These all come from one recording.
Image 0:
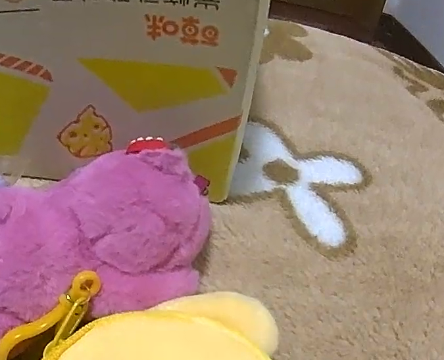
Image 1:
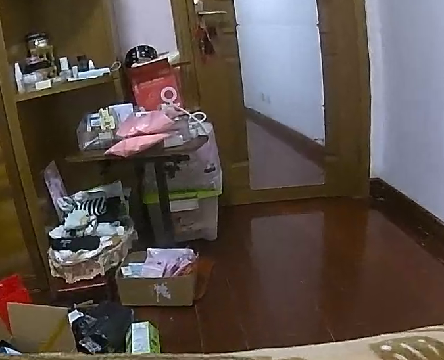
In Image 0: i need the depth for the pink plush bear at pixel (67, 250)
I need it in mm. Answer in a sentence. The picture puts the pink plush bear at pixel (67, 250) at a depth of 120 mm.
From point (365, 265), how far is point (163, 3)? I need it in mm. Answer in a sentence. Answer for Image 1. The 3D distance between point (365, 265) and point (163, 3) comes to 1357 mm.
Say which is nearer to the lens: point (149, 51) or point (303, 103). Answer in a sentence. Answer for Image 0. Between point (149, 51) and point (303, 103), the one closer to the camera is point (149, 51).
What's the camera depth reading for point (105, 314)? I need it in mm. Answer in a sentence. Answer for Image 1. The picture puts point (105, 314) at a depth of 1011 mm.
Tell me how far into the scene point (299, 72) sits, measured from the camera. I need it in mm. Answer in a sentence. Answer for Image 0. Point (299, 72) has a depth from the camera of 296 mm.
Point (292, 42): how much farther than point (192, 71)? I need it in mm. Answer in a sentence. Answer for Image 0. Along the optical axis, point (292, 42) is offset behind point (192, 71) by 193 mm.
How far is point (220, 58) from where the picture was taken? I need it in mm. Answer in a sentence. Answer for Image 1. The distance between the lens and point (220, 58) is 1777 mm.
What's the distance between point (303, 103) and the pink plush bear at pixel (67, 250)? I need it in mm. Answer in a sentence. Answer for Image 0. Point (303, 103) and the pink plush bear at pixel (67, 250) are 192 mm apart.
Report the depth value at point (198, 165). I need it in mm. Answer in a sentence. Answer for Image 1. From where the picture was taken, point (198, 165) is about 1466 mm away.
